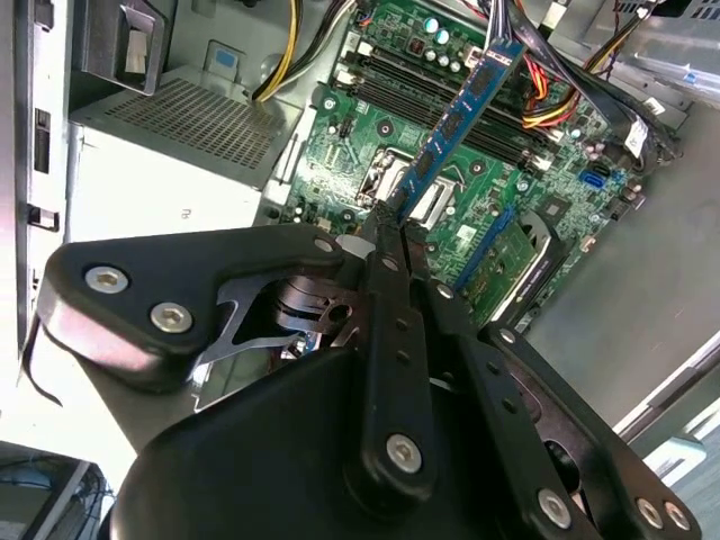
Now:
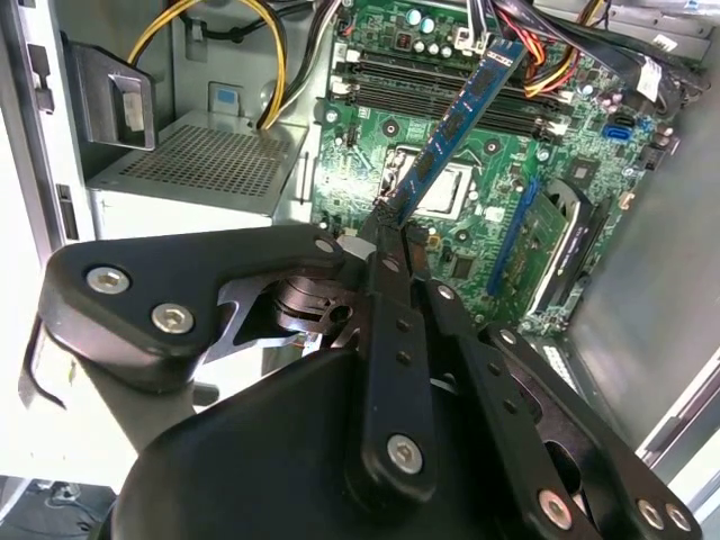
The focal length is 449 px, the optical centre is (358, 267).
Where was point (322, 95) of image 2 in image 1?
[324, 80]
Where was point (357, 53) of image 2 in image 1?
[369, 47]
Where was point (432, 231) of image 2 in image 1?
hidden
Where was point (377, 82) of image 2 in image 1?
[382, 80]
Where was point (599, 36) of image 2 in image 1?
[600, 85]
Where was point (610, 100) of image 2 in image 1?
[593, 148]
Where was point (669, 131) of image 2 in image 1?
[638, 187]
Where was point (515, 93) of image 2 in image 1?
[511, 122]
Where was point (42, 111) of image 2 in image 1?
[37, 26]
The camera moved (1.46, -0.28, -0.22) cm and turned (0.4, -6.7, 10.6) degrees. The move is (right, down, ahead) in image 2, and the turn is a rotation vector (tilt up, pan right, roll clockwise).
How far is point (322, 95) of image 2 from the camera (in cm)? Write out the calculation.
Same point in image 1: (324, 80)
Lens distortion: small
With the camera's turn undone = (324, 80) rotated by (-0.4, 6.7, -10.6) degrees = (343, 89)
Parallax in x = 343 - 322 = 21 px
Pixels from centre = 343 - 358 = -15 px
Depth = (focal length * move right - pixels from centre * move ahead) / parallax = (449 * 1.46 - (-15) * (-0.22)) / 21 = (655.54 - 3.3) / 21 = 652.24 / 21 = 31.1 cm
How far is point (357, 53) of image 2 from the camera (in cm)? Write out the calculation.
Same point in image 1: (369, 47)
Lens distortion: small
With the camera's turn undone = (369, 47) rotated by (-0.4, 6.7, -10.6) degrees = (381, 47)
Parallax in x = 381 - 357 = 24 px
Pixels from centre = 381 - 358 = 23 px
Depth = (focal length * move right - pixels from centre * move ahead) / parallax = (449 * 1.46 - 23 * (-0.22)) / 24 = (655.54 - (-5.06)) / 24 = 660.6 / 24 = 27.5 cm
